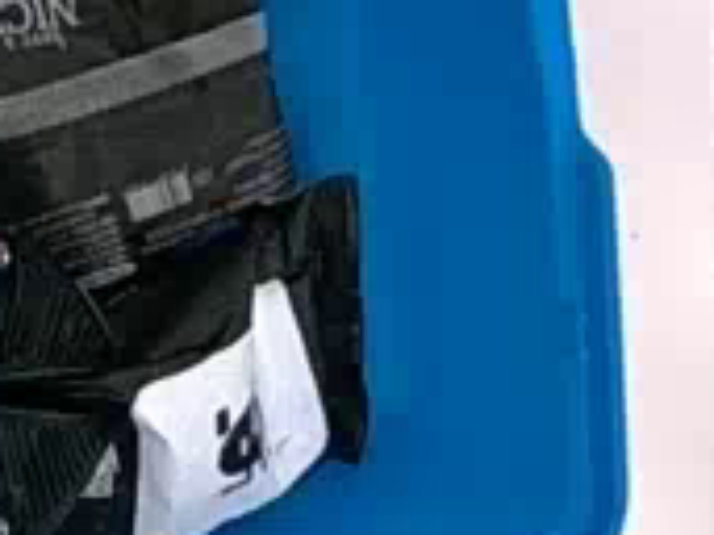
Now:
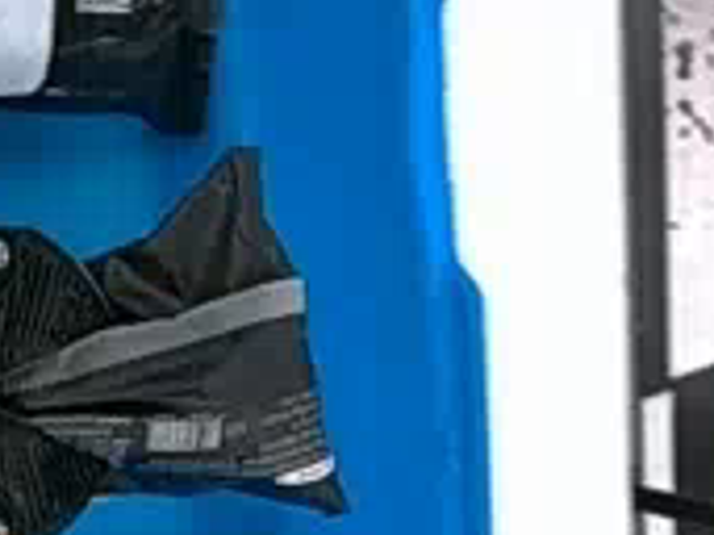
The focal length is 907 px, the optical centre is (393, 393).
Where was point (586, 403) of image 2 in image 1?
[690, 314]
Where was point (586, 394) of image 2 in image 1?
[690, 305]
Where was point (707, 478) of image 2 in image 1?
out of view
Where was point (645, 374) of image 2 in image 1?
hidden
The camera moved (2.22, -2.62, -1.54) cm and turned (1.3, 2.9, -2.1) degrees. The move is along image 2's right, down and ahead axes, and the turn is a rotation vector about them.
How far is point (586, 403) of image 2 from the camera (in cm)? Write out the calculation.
In image 1: (690, 314)
Lens distortion: small
Without the rotation = (690, 314) rotated by (-1.3, -2.9, 2.1) degrees = (642, 346)
Disparity in y = 346 - 403 = -57 px
Pixels from centre = 346 - 393 = -47 px
Depth = (focal length · move down - pixels from centre · move ahead) / disparity = (907 · (-2.62) - (-47) · (-1.54)) / (-57) = (-2376.34 - 72.38) / (-57) = -2448.72 / (-57) = 43.0 cm
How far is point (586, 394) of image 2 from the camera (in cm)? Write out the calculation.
In image 1: (690, 305)
Lens distortion: small
Without the rotation = (690, 305) rotated by (-1.3, -2.9, 2.1) degrees = (642, 337)
Disparity in y = 337 - 394 = -57 px
Pixels from centre = 337 - 393 = -56 px
Depth = (focal length · move down - pixels from centre · move ahead) / disparity = (907 · (-2.62) - (-56) · (-1.54)) / (-57) = (-2376.34 - 86.24) / (-57) = -2462.58 / (-57) = 43.2 cm
